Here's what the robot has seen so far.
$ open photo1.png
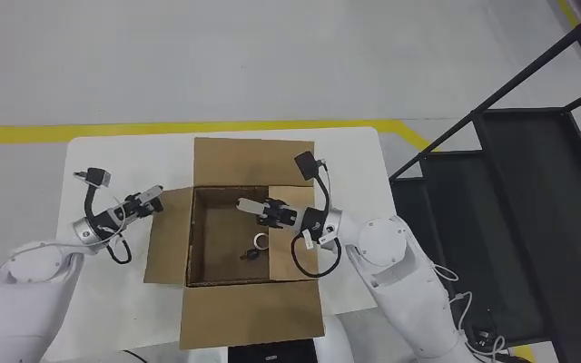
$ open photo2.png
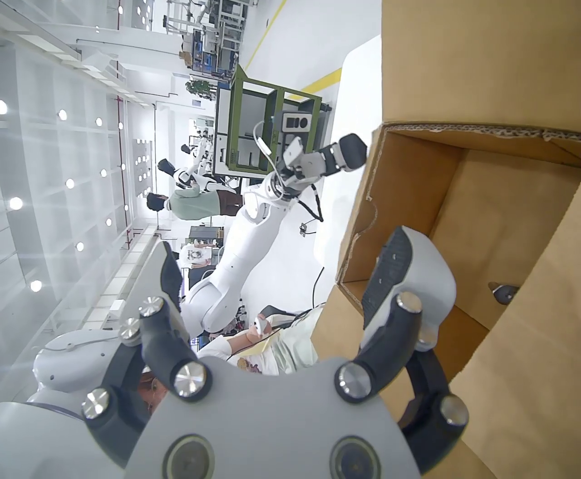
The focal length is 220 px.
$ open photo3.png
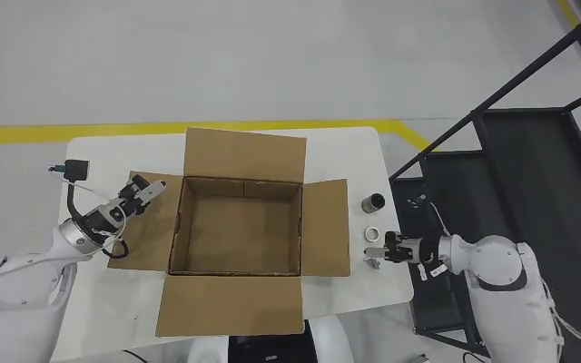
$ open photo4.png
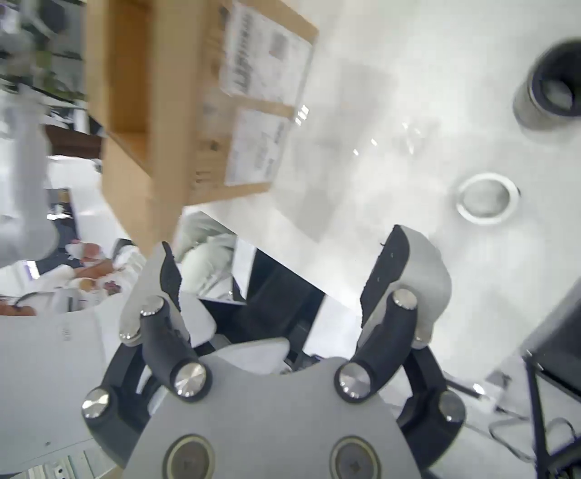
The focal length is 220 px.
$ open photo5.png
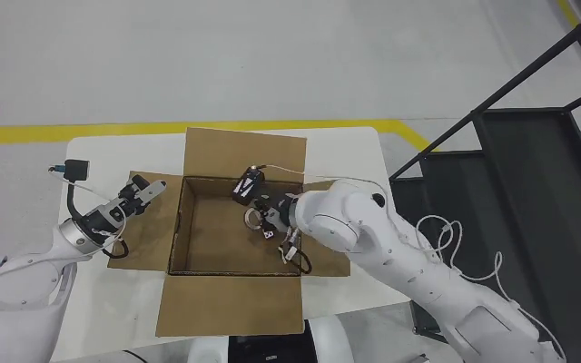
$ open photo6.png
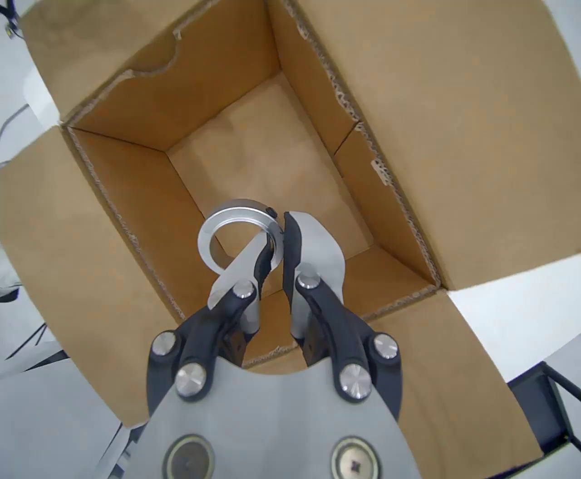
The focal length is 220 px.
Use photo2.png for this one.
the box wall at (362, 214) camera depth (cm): 28.8
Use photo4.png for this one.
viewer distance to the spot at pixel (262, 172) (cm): 34.4
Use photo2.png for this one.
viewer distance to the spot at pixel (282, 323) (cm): 113.0
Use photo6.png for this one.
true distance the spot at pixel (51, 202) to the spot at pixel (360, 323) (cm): 28.2
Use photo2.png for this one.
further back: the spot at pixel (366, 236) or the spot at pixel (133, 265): spot at pixel (133, 265)
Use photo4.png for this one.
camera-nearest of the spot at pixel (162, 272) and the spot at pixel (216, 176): spot at pixel (162, 272)
